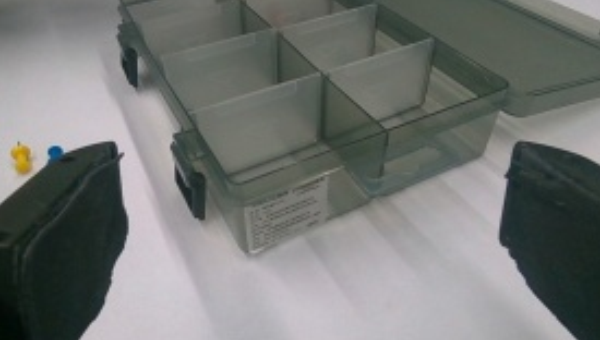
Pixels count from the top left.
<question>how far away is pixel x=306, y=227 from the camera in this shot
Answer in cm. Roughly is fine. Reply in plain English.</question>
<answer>Looks like 20 cm.</answer>
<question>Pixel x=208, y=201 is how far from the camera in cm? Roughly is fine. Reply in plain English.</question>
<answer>Pixel x=208, y=201 sits about 21 cm away.</answer>
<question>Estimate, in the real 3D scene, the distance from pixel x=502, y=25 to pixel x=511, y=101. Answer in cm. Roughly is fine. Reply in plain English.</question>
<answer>I'd say 12 cm.</answer>
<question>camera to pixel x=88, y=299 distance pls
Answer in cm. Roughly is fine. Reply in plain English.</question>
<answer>Around 8 cm.</answer>
